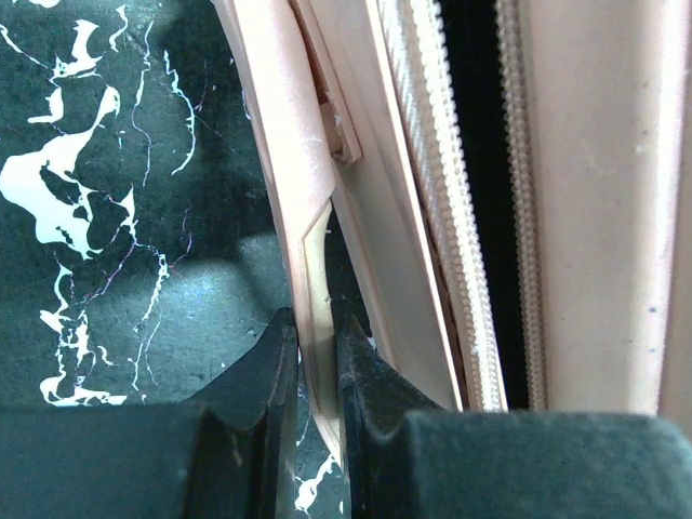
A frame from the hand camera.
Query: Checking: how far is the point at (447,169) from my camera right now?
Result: Estimated at 10.9 cm.
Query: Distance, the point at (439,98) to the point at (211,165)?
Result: That's roughly 9.6 cm.
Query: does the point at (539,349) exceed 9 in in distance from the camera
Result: No.
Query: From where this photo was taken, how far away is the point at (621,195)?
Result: It's 10.5 cm away.
